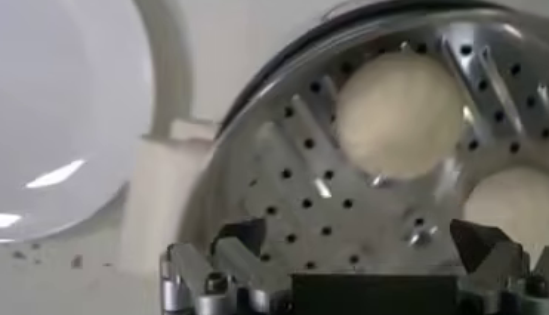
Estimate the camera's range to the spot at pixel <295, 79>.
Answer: 28.7 centimeters
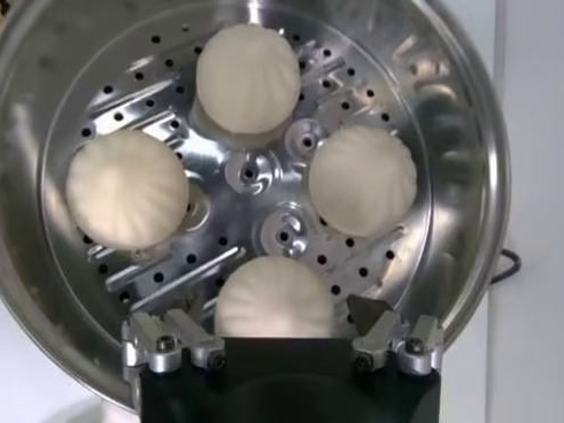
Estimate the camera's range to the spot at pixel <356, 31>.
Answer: 29.3 centimeters
